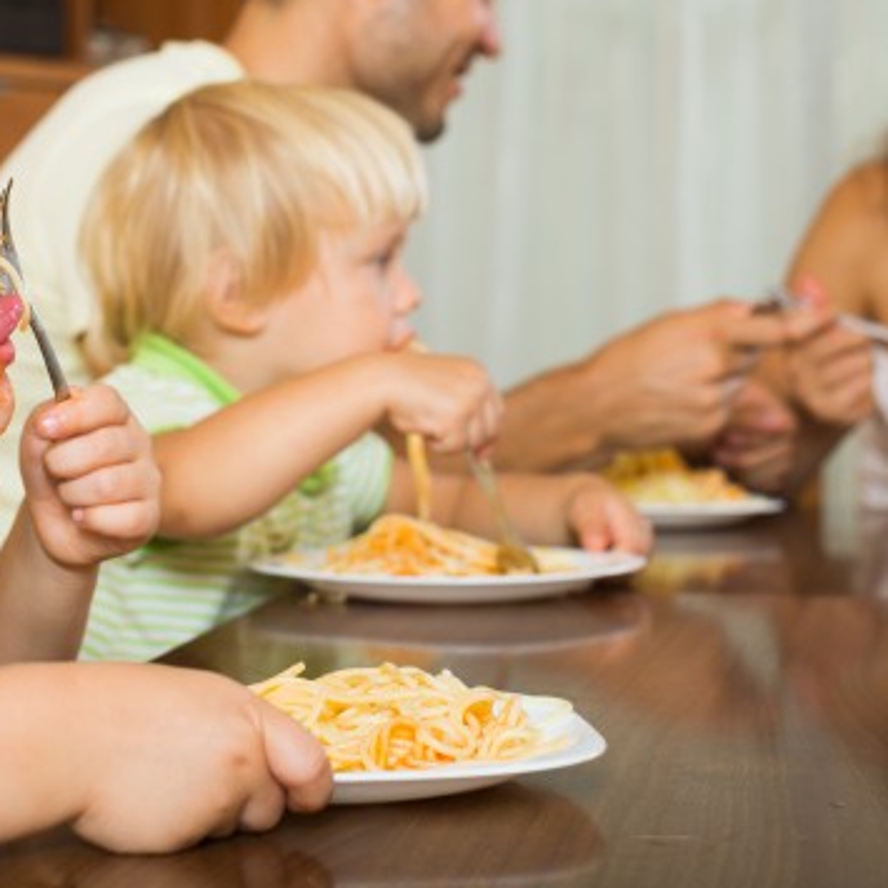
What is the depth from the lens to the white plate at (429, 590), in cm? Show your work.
Edges: (257, 573), (647, 565)
Real size across the line of sight ≈ 26.3 cm
Apparent size = √((647 − 257)² + (573 − 565)²) = 390 px
Focal length ≈ 2320 px
Depth = focal length × real size ÷ apparent size = 2320 × 26.3 ÷ 390 = 156.5 cm
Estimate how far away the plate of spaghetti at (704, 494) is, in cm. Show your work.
Edges: (619, 453), (766, 517)
Real size across the line of sight ≈ 15.5 cm
Apparent size = √((766 − 619)² + (517 − 453)²) = 160 px
Depth = focal length × real size ÷ apparent size = 2320 × 15.5 ÷ 160 = 224.8 cm
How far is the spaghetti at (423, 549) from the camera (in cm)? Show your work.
Edges: (328, 550), (499, 554)
Real size across the line of sight ≈ 12.0 cm
Apparent size = √((499 − 328)² + (554 − 550)²) = 171 px
Depth = focal length × real size ÷ apparent size = 2320 × 12.0 ÷ 171 = 162.8 cm
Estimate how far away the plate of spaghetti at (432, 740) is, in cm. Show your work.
Edges: (253, 687), (606, 747)
Real size across the line of sight ≈ 14.7 cm
Apparent size = √((606 − 253)² + (747 − 687)²) = 358 px
Depth = focal length × real size ÷ apparent size = 2320 × 14.7 ÷ 358 = 95.3 cm
